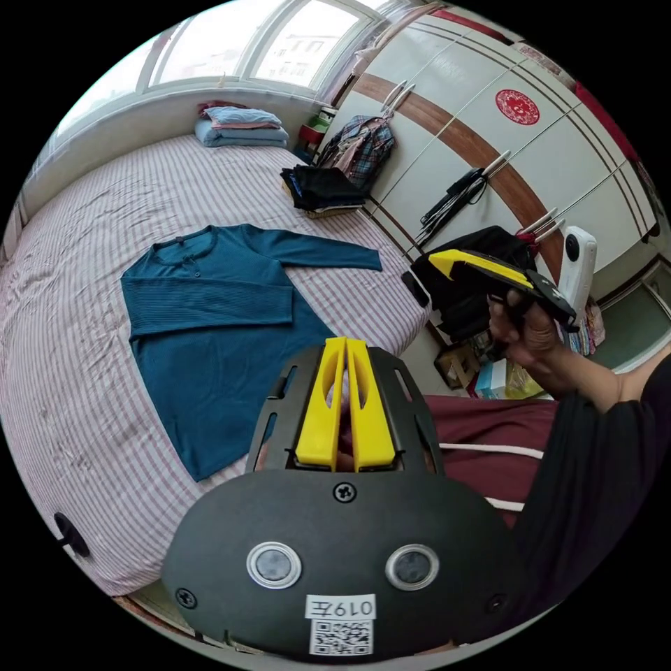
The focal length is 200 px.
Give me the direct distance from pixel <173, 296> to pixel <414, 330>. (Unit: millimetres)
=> Roughly 990 millimetres.
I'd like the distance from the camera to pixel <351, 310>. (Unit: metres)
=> Roughly 0.769 metres.
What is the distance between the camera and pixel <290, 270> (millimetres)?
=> Roughly 709 millimetres.
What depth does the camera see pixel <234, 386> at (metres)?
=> Roughly 0.490 metres.
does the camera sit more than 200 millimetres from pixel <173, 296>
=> Yes.
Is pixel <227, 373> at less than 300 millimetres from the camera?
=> No.
